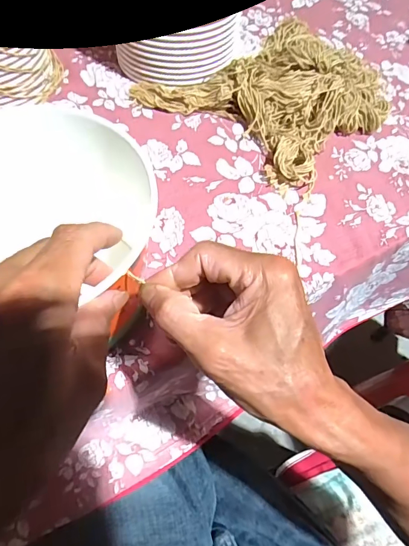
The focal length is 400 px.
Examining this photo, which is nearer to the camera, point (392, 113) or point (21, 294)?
point (21, 294)

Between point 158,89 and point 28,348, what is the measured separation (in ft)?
1.417

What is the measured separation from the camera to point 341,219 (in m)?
0.420

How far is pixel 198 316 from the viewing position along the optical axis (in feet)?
0.722

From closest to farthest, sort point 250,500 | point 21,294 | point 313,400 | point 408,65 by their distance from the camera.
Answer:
point 21,294 < point 313,400 < point 250,500 < point 408,65

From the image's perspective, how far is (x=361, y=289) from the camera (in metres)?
0.474

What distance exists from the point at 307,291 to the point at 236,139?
0.704 ft

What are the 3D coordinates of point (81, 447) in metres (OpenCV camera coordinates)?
(-0.121, 0.172, 0.394)

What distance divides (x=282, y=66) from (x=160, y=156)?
0.185m

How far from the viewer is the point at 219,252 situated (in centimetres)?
22.9

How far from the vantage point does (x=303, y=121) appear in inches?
18.52

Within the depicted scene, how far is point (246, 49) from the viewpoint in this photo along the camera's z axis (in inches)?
23.06

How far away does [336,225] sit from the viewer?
16.43 inches

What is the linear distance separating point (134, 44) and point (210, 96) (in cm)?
13.8

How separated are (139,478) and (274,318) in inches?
10.85

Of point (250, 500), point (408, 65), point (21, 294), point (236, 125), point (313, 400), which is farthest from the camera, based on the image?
point (408, 65)

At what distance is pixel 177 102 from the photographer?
0.499m

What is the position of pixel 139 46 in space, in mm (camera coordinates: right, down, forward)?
(-87, -303, 532)

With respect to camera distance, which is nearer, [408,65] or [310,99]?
[310,99]

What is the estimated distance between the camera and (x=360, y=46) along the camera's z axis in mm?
598

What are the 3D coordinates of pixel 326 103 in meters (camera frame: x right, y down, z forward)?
(0.141, -0.197, 0.463)

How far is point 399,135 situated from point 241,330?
412 mm

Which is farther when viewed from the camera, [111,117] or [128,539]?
[111,117]
